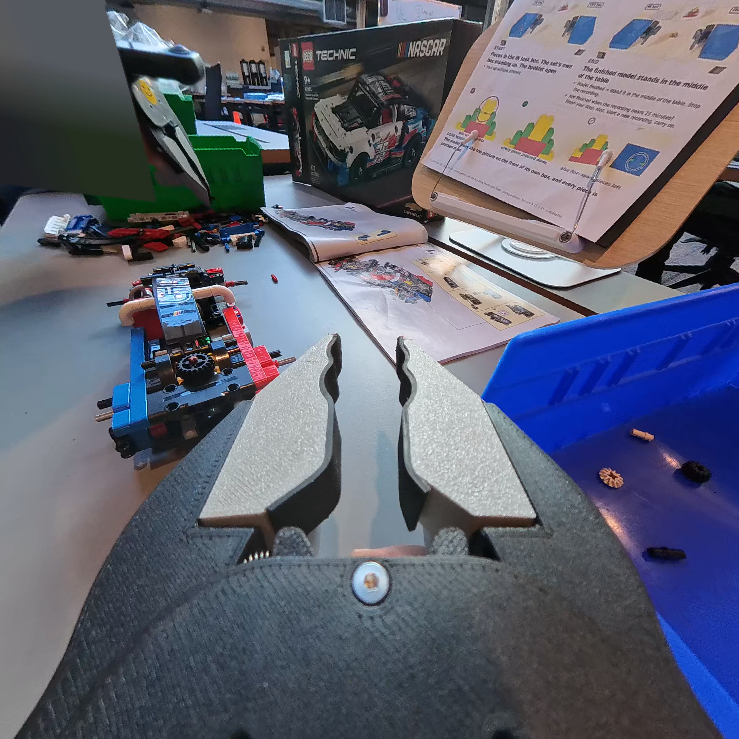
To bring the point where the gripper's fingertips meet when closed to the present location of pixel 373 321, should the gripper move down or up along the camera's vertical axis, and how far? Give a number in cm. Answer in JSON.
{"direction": "up", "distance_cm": 3.6}

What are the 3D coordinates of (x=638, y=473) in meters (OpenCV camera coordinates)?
(0.174, 0.067, 0.200)

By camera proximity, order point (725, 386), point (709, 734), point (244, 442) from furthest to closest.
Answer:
point (725, 386), point (244, 442), point (709, 734)

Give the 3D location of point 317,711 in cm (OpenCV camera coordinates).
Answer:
(-0.6, 4.2, 3.8)

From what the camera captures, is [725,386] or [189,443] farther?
[725,386]

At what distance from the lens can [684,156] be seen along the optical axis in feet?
0.937

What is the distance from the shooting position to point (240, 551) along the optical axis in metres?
0.057

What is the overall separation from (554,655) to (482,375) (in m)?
0.244

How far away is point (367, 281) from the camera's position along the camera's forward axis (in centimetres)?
38.6

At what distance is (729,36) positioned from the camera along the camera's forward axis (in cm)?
26.8

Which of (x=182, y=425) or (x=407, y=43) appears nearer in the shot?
(x=182, y=425)

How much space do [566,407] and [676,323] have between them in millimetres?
78

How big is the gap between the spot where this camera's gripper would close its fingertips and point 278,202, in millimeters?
655

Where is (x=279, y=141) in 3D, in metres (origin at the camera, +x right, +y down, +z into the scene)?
(-0.292, -0.736, 1.002)

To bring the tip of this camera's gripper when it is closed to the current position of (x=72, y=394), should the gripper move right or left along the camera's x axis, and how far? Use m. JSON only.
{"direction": "left", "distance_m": 0.228}

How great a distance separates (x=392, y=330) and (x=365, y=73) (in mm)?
542

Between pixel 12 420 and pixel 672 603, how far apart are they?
411 mm

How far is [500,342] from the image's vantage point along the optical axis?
306 millimetres

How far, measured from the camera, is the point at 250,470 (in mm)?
73

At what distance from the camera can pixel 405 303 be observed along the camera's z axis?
1.161 feet

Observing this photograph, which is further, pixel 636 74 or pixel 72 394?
pixel 636 74

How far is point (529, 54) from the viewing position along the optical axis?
1.228ft

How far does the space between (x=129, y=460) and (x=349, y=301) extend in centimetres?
24.4

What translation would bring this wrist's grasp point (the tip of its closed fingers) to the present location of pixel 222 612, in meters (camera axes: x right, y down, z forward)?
(-0.022, 0.050, -0.106)

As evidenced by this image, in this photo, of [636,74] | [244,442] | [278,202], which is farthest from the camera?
[278,202]

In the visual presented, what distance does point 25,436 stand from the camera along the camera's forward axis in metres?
0.210

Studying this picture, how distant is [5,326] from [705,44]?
0.701 metres
